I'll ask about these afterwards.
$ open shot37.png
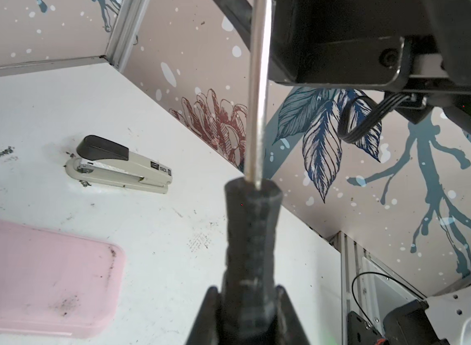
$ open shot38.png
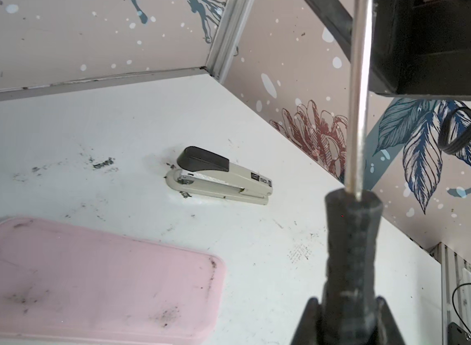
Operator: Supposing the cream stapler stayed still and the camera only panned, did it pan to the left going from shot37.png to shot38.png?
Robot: Yes
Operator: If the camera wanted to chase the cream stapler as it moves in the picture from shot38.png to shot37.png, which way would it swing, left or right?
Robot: Left
